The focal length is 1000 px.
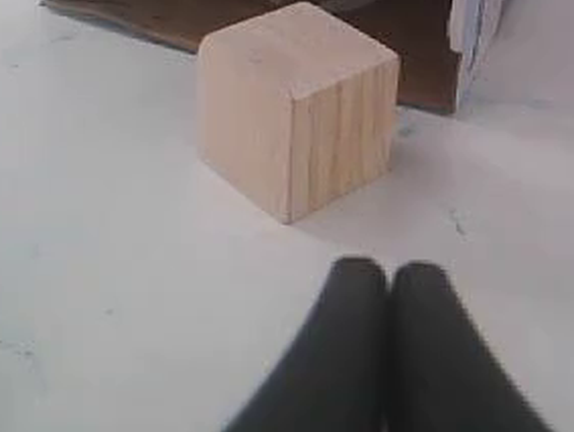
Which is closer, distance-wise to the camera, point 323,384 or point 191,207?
point 323,384

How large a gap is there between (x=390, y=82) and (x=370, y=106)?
1.4 centimetres

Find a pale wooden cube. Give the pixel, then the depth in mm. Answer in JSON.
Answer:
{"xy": [297, 106], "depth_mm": 379}

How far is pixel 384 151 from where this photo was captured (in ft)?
1.426

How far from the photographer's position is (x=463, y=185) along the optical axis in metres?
0.438

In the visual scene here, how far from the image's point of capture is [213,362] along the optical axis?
0.356 meters

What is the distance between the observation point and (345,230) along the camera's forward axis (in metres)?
0.413

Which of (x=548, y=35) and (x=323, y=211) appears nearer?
(x=323, y=211)

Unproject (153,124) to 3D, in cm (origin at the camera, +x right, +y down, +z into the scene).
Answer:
(-6.1, -4.2, 46.5)

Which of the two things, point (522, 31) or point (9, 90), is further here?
point (522, 31)

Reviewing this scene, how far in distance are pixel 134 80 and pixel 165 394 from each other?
0.643 feet

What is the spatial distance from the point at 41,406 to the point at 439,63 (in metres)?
0.270

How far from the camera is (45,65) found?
499 millimetres

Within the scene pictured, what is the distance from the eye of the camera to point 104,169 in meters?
0.437

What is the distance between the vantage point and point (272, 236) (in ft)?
1.337

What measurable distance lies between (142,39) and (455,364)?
0.454m

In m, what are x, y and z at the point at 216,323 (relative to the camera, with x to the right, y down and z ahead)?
(-0.025, 0.037, 0.370)

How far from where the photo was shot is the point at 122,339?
0.363 m
